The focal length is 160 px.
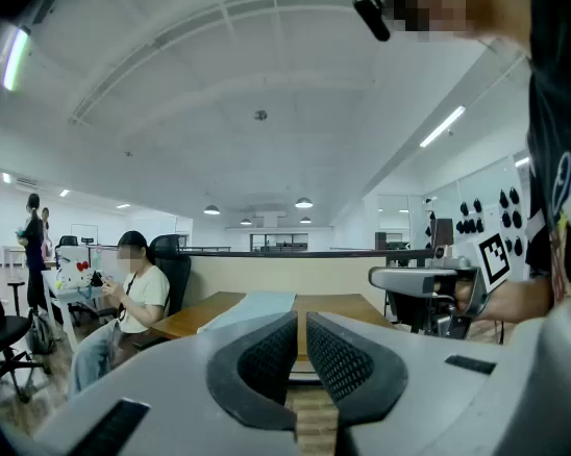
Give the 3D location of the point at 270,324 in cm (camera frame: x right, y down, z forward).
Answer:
(-1.0, 6.0, 8.8)

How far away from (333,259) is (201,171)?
14.949ft

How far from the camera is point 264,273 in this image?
1007 mm

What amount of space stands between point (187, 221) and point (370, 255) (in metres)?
5.74

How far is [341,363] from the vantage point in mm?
65

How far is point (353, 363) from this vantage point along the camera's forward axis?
0.186 ft

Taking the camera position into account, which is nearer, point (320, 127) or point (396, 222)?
point (320, 127)

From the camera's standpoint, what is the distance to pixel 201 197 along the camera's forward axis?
5155 millimetres

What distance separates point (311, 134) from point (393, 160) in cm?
176.6

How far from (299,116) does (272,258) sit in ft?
9.00

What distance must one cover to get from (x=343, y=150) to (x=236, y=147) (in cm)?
241.9

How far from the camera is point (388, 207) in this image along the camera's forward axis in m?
3.34

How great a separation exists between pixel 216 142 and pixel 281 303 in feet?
11.84

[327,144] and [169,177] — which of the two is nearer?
[327,144]

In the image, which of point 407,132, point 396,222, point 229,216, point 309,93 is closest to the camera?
point 407,132

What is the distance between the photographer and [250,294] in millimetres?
972

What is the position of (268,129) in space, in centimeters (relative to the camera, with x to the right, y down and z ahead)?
(-36.8, -196.0, 287.3)

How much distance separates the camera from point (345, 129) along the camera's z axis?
8.850 feet

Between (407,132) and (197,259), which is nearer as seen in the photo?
(197,259)

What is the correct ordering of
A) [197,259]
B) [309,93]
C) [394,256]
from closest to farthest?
1. [394,256]
2. [197,259]
3. [309,93]

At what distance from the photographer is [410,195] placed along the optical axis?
3.14 metres

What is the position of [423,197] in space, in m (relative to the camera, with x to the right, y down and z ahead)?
(3.409, -0.829, 3.046)

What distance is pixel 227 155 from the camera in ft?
11.75
